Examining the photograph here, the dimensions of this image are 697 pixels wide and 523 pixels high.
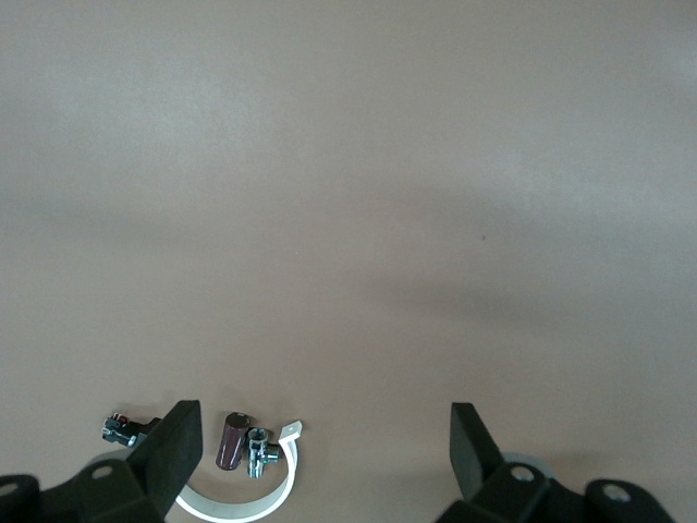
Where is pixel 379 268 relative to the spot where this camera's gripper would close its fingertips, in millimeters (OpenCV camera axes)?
(41, -60, 304)

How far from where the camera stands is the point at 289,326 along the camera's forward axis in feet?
1.580

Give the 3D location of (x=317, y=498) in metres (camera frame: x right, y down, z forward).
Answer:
(-0.044, 0.299, 0.541)

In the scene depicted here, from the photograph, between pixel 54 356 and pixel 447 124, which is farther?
pixel 54 356

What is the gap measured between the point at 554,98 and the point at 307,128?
0.836ft

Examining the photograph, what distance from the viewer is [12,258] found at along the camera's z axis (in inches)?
17.82

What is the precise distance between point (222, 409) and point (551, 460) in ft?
1.379

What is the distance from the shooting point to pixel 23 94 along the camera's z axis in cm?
41.3

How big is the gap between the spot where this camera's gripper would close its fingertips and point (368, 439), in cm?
39.0

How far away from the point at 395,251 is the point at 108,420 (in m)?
0.392

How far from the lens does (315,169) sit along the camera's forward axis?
44.0cm

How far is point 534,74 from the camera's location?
1.388 ft

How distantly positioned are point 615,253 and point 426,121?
26.2 centimetres

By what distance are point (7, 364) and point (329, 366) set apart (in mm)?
371

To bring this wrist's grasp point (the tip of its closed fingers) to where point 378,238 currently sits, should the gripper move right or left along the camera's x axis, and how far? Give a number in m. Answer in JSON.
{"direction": "right", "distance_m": 0.039}

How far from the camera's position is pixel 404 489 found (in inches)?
21.33

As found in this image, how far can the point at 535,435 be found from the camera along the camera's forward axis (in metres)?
0.528

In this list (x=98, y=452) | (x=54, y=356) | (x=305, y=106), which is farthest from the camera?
(x=98, y=452)

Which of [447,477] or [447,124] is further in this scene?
[447,477]

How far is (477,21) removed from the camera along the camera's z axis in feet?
1.343

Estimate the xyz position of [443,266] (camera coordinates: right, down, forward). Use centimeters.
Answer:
(10.2, 0.0, 47.0)

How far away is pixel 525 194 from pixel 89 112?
0.457 metres

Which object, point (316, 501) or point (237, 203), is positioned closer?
point (237, 203)

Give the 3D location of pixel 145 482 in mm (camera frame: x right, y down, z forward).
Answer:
(-56, 58, 112)

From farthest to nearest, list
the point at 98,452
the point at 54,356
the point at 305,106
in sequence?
1. the point at 98,452
2. the point at 54,356
3. the point at 305,106

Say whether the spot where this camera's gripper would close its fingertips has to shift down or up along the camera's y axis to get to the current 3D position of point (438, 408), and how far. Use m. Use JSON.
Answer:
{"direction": "down", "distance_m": 0.111}

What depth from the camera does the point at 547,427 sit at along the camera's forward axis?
0.525m
